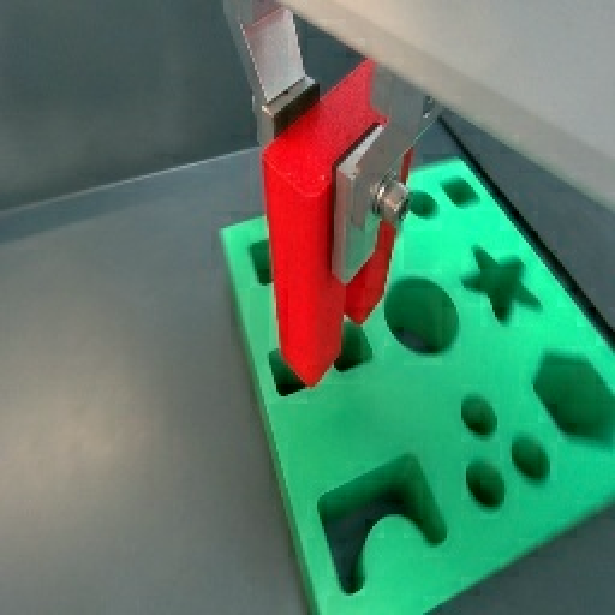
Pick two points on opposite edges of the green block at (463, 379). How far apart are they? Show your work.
Real size ≈ 23.5 cm
Edges: (268, 428), (606, 344)
Size in the image = √((606 − 268)² + (428 − 344)²) = 348 px
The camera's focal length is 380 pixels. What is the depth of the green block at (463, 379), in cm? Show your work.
Distance = focal length × real size ÷ size in the image = 380 × 23.5 ÷ 348 = 25.7 cm
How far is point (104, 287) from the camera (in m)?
0.336
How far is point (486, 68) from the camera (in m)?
0.065
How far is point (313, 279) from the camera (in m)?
0.138
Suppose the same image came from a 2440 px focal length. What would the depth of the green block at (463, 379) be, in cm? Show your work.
Distance = focal length × real size ÷ size in the image = 2440 × 23.5 ÷ 348 = 164.8 cm
